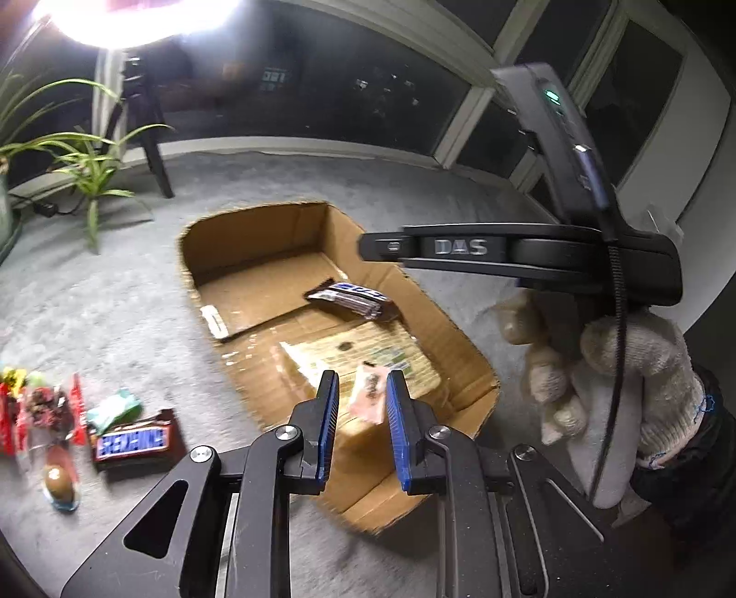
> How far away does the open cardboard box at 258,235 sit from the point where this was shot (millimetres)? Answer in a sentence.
In this image, the depth of the open cardboard box at 258,235 is roughly 263mm.
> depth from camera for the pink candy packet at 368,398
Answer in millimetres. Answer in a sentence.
The picture puts the pink candy packet at 368,398 at a depth of 172mm.
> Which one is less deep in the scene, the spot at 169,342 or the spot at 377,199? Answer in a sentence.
Between the spot at 169,342 and the spot at 377,199, the one that comes first in depth is the spot at 169,342.
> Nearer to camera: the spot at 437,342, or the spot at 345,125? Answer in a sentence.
Comparing how far the spot at 437,342 and the spot at 345,125 are from the camera, the nearer is the spot at 437,342.
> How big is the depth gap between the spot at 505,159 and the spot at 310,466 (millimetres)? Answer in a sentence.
How much farther the spot at 505,159 is than the spot at 310,466 from the camera: 974mm.
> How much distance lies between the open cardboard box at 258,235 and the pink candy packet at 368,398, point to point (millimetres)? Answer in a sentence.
The direct distance between the open cardboard box at 258,235 and the pink candy packet at 368,398 works out to 191mm.
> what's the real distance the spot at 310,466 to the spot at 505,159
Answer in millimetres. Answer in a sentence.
The Euclidean distance from the spot at 310,466 to the spot at 505,159 measures 1373mm.
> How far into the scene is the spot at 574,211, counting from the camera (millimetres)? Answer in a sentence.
Measured from the camera, the spot at 574,211 is 81mm away.
